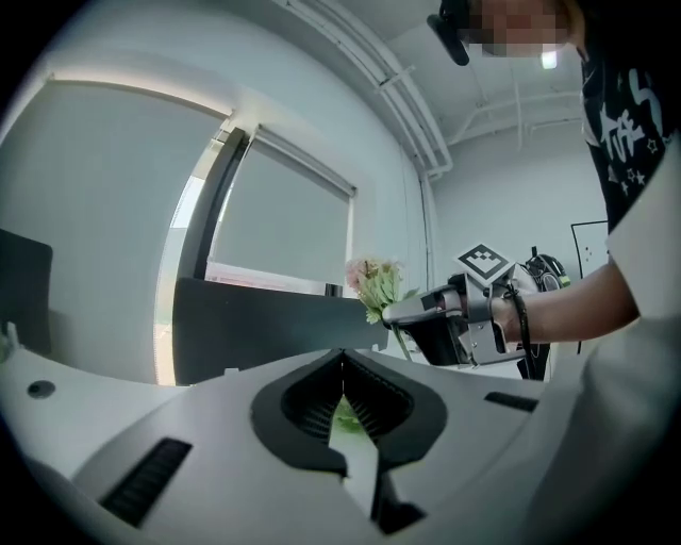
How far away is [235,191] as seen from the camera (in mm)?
542

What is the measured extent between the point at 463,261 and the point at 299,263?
26.12 inches

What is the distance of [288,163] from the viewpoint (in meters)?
0.717

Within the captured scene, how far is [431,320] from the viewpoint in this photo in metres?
0.195

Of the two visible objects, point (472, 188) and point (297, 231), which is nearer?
point (297, 231)

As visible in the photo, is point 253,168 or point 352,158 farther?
point 352,158

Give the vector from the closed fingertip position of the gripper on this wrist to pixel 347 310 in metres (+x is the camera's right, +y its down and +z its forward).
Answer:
(0.019, 0.080, 0.448)

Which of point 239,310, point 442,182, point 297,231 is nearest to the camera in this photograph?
point 239,310

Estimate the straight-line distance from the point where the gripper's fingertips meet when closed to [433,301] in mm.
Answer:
138

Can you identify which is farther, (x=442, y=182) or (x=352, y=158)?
(x=442, y=182)

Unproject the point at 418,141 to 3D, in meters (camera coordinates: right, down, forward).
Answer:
(0.896, -1.500, 1.415)

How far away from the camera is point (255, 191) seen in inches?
23.74

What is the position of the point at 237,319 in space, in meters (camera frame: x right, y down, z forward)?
(-0.232, 0.108, 0.323)

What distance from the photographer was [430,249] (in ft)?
5.328

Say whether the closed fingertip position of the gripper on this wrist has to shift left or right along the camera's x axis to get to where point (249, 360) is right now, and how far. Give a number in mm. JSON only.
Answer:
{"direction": "left", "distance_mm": 225}

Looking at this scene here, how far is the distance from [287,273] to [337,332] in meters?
0.349

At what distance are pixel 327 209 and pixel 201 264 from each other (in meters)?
0.683

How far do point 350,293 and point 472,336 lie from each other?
0.797 m

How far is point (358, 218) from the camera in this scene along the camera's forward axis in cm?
98.8

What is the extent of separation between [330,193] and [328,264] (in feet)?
1.447

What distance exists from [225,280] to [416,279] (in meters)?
1.376

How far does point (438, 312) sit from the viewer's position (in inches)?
7.13

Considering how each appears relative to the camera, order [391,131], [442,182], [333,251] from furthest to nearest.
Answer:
1. [442,182]
2. [391,131]
3. [333,251]

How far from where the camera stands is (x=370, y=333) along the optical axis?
25.38 inches

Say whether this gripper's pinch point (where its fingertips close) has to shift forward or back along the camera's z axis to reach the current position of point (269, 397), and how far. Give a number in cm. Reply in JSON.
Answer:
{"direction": "back", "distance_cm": 5.8}

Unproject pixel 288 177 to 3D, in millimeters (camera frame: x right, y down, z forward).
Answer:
(-256, -481, 718)

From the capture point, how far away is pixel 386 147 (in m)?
1.189
